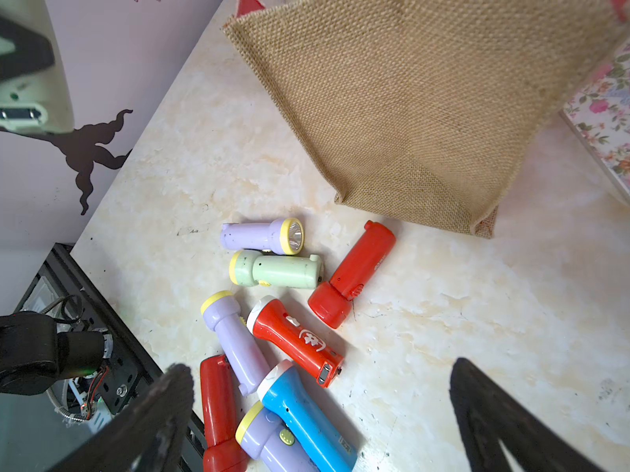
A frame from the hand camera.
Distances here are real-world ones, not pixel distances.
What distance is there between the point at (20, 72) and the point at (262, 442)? 0.340 m
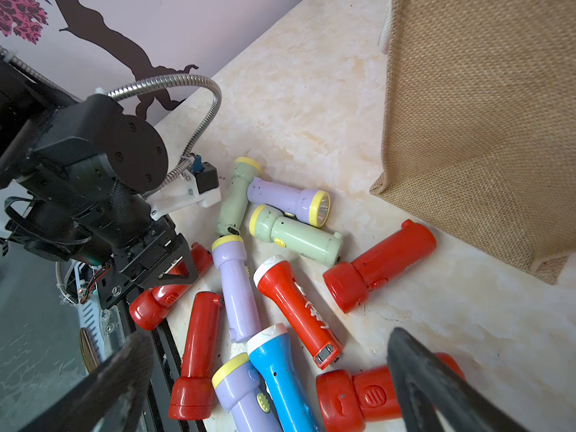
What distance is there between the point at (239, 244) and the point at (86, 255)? 0.263 m
